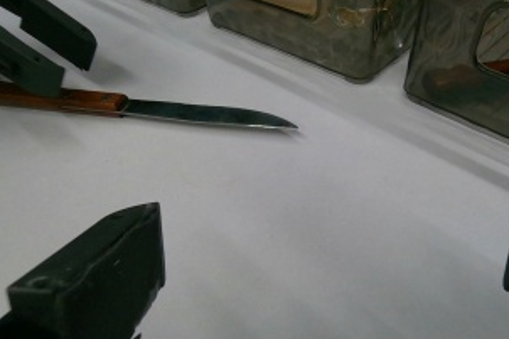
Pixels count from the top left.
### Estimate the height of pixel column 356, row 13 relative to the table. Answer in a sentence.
It's 4.2 centimeters up.

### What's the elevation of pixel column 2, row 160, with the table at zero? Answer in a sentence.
It's 0.0 centimeters up.

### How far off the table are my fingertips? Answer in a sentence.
The tips are 4.0 centimeters up.

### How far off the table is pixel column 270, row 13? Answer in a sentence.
Its height is 2.7 centimeters.

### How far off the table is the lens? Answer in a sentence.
The camera is at 13.0 centimeters.

